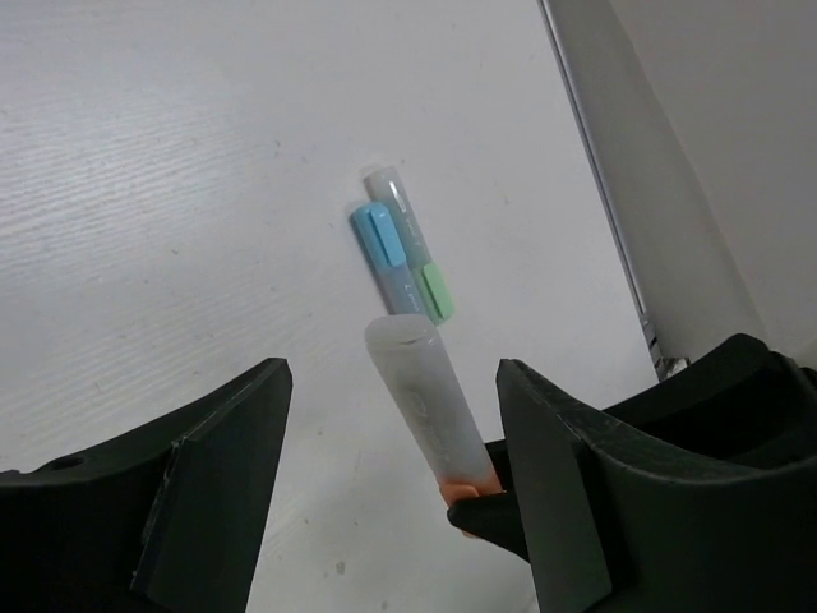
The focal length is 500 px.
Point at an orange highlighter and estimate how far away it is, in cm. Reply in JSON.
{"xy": [404, 344], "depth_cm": 15.5}
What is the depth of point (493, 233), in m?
0.437
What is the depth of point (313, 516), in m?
0.294
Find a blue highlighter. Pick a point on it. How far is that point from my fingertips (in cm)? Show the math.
Where the fingertips would meet: at (392, 368), depth: about 14.9 cm
Blue highlighter: at (373, 222), depth: about 32.8 cm
Forward = object depth - fingertip depth = 32.8 - 14.9 = 17.9 cm
Right of the fingertips: about -2.0 cm
Down from the fingertips: about -7.6 cm
Distance = sqrt(forward^2 + right^2 + down^2) = sqrt(17.9^2 + (-2.0)^2 + (-7.6)^2) = 19.5 cm
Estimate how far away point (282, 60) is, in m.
0.312
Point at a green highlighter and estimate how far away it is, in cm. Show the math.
Position in the image: (384, 185)
Opposite edges: (376, 170), (449, 317)
Apparent size = sqrt((449 - 376)^2 + (317 - 170)^2) = 164 px
True size: about 11.4 cm
Distance from the camera = focal length * true size / apparent size = 500 * 11.4 / 164 = 34.8 cm
